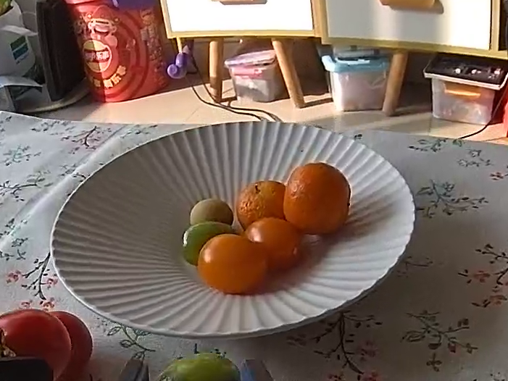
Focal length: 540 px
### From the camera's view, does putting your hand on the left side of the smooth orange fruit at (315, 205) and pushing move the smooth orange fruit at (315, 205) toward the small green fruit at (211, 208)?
No.

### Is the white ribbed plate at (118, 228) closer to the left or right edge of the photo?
Left.

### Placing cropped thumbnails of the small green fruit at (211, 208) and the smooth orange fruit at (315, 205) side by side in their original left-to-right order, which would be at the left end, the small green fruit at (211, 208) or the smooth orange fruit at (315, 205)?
The small green fruit.

